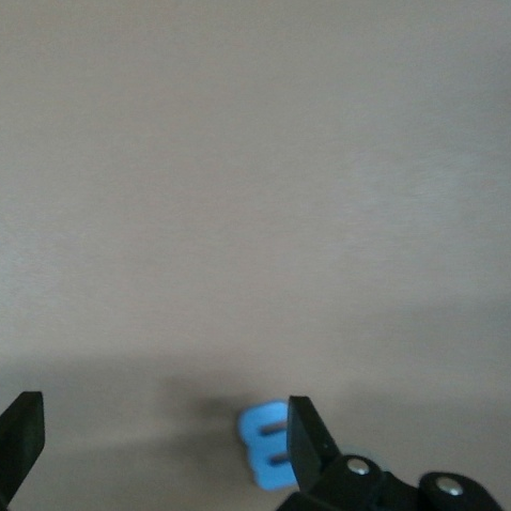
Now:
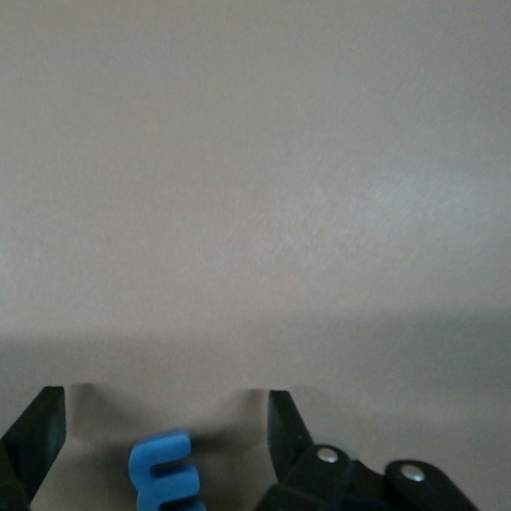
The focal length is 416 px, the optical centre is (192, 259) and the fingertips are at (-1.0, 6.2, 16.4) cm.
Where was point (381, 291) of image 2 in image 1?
[433, 277]
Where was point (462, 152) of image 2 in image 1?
[498, 145]
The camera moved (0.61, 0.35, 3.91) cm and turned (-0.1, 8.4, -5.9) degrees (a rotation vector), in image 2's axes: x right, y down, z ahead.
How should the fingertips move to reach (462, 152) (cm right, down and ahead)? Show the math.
Same point in image 1: (498, 145)
Lens distortion: small
Corrected for the turn = (498, 145) rotated by (0.1, -8.4, 5.9) degrees = (422, 181)
Parallax in x = 422 - 462 = -40 px
Pixels from centre = 422 - 192 = 230 px
Depth = (focal length × move right - pixels from centre × move ahead) / parallax = (416 × 0.61 - 230 × 3.91) / (-40) = (253.76 - 899.3) / (-40) = -645.54 / (-40) = 16.1 cm
Right of the camera ≈ 10.6 cm
Down from the camera ≈ -4.2 cm
Offset = (right, down, depth) - fingertips = (10.6, -4.2, 16.1) - (-1.0, 6.2, 16.4) = (11.6, -10.4, -0.3) cm
Between the fingers? no
